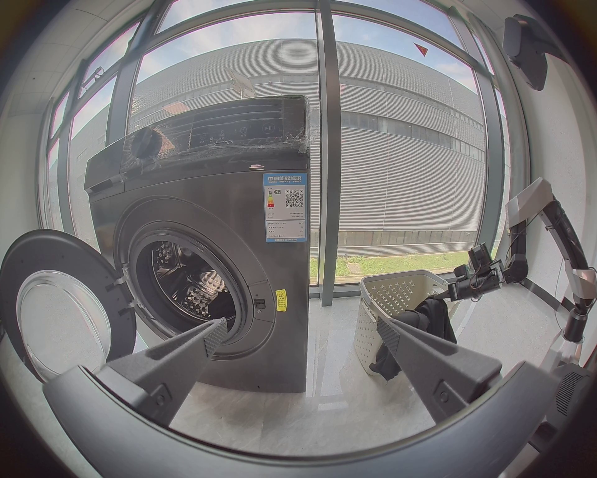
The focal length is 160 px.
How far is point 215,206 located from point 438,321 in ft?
2.195

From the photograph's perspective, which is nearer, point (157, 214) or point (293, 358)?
point (157, 214)

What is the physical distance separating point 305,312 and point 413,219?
3.332ft

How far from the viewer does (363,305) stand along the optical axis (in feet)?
1.752

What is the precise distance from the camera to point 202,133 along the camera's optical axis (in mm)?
200

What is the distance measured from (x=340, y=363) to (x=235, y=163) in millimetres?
787

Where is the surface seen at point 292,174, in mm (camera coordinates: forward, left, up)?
(229, 9, 97)

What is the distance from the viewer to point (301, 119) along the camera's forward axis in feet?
0.663

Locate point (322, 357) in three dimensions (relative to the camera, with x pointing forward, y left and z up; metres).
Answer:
(0.610, -0.106, -0.522)

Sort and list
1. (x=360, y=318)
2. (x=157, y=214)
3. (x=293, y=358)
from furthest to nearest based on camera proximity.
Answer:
(x=360, y=318), (x=293, y=358), (x=157, y=214)

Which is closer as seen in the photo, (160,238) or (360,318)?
(160,238)

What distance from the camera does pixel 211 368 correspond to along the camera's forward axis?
0.394 m

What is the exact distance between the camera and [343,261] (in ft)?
3.345

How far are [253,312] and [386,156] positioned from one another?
1003 millimetres

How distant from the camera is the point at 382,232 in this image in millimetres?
962

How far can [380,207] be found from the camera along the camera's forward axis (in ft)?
2.972

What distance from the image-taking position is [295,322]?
1.055 ft
